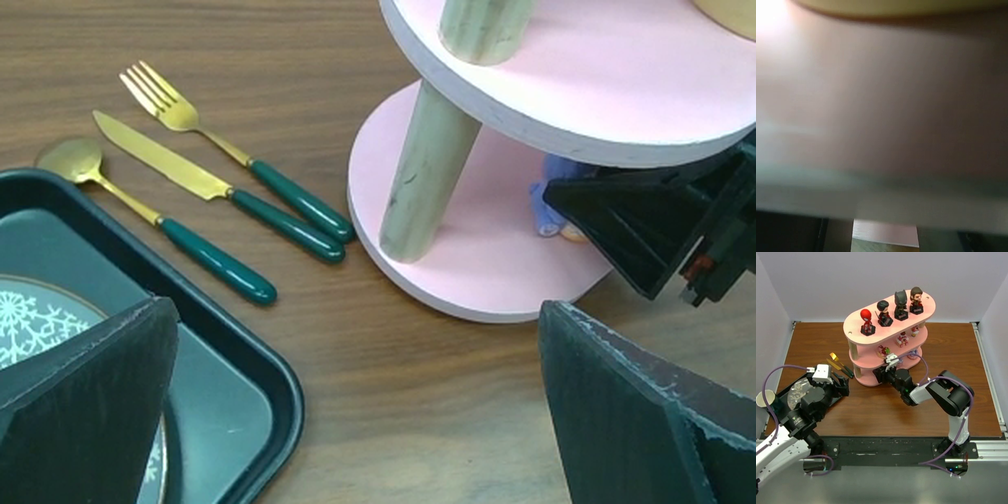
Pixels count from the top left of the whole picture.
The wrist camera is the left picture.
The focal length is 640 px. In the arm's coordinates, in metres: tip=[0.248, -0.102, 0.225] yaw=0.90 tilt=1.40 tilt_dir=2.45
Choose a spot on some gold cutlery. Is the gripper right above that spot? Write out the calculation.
Gold cutlery: at (194, 177)
Where the gripper would land: (325, 477)
Error right in the image ≈ -0.092 m
Error up in the image ≈ 0.177 m
Image right, in the arm's axes = (cos(yaw), sin(yaw)) = (cos(0.90), sin(0.90)) = (0.622, 0.783)
Image up, in the arm's axes = (-sin(yaw), cos(yaw)) = (-0.783, 0.622)
Move = error right × image right + error up × image up = -0.092 × (0.622, 0.783) + 0.177 × (-0.783, 0.622) = (-0.196, 0.038) m
New position = tip + move = (0.248, -0.102) + (-0.196, 0.038) = (0.052, -0.064) m
Distance to move = √((-0.196)² + 0.038²) = 0.200 m
Lined up (within 0.02 m)? 0.200 ≥ 0.02, so no
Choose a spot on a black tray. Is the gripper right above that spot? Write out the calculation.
Black tray: at (264, 388)
Where the gripper would land: (325, 477)
Error right in the image ≈ -0.035 m
Error up in the image ≈ 0.044 m
Image right, in the arm's axes = (cos(yaw), sin(yaw)) = (cos(0.90), sin(0.90)) = (0.622, 0.783)
Image up, in the arm's axes = (-sin(yaw), cos(yaw)) = (-0.783, 0.622)
Move = error right × image right + error up × image up = -0.035 × (0.622, 0.783) + 0.044 × (-0.783, 0.622) = (-0.056, 0.000) m
New position = tip + move = (0.248, -0.102) + (-0.056, 0.000) = (0.192, -0.102) m
Distance to move = √((-0.056)² + 0.000²) = 0.056 m
Lined up (within 0.02 m)? 0.056 ≥ 0.02, so no
